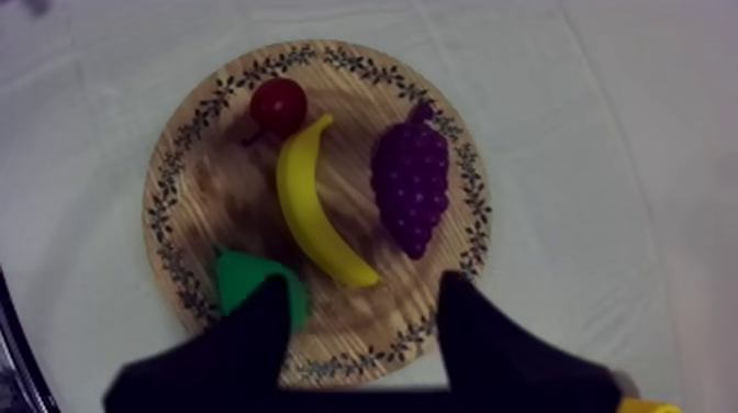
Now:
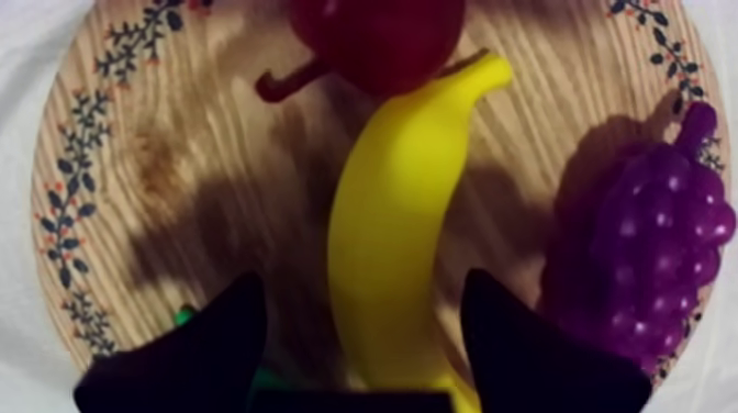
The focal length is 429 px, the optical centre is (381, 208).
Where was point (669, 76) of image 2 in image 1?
[411, 100]
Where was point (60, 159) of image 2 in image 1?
[159, 181]
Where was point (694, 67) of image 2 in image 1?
[424, 91]
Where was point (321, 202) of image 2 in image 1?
[272, 184]
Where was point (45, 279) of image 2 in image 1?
[149, 240]
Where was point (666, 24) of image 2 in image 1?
[403, 79]
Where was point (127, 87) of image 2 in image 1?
[189, 149]
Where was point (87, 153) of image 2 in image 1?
[172, 177]
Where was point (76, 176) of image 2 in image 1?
[167, 187]
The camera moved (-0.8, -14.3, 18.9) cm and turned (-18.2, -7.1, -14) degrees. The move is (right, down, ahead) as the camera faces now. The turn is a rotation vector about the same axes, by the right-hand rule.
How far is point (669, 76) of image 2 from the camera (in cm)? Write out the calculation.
Match in image 1: (411, 100)
Lens distortion: too large to triangulate
Depth by eye ≈ 13.8 cm
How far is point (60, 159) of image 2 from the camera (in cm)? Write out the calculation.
Match in image 1: (159, 181)
Lens distortion: too large to triangulate
Depth by eye ≈ 11.8 cm
